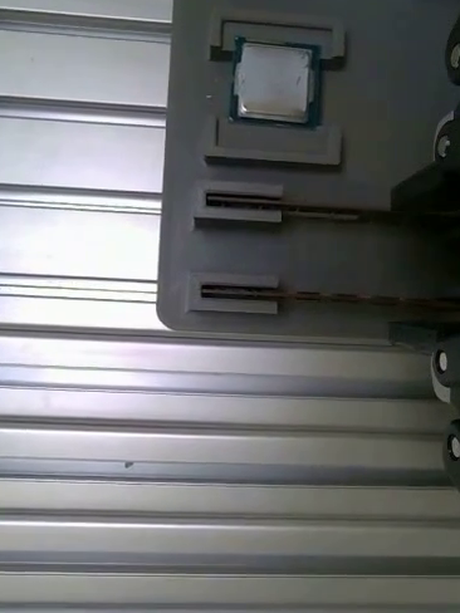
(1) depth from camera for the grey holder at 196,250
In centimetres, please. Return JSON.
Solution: {"estimate_cm": 21.4}
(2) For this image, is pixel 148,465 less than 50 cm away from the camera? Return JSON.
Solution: {"estimate": true}
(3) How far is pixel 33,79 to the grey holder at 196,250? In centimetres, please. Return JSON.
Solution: {"estimate_cm": 10.6}
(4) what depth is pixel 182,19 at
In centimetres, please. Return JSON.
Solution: {"estimate_cm": 21.6}
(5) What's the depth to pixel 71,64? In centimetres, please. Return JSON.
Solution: {"estimate_cm": 22.1}
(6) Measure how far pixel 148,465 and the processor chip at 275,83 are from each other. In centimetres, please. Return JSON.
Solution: {"estimate_cm": 17.2}
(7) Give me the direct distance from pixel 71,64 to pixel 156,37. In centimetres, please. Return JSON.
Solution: {"estimate_cm": 4.0}
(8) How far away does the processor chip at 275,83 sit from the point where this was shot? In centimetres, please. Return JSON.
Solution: {"estimate_cm": 20.5}
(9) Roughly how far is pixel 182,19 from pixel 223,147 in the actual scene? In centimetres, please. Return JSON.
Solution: {"estimate_cm": 6.4}
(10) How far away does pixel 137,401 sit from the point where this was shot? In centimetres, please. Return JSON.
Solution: {"estimate_cm": 22.0}
